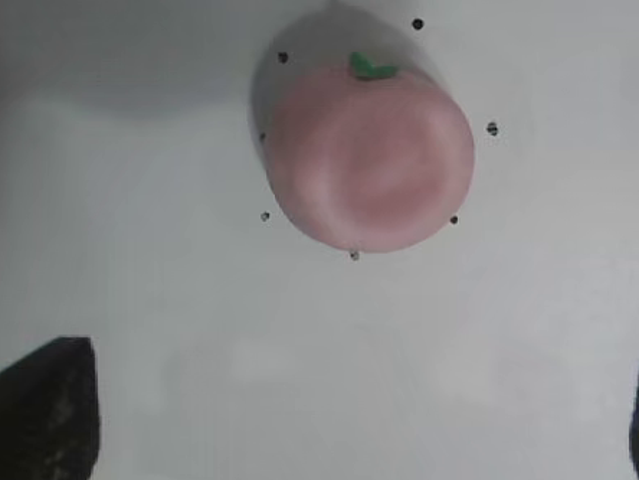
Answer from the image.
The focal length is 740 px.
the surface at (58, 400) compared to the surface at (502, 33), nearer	The surface at (58, 400)
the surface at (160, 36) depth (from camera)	10.1 in
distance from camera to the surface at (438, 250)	10.3 in
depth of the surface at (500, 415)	10.7 in
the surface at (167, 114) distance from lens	10.3 in
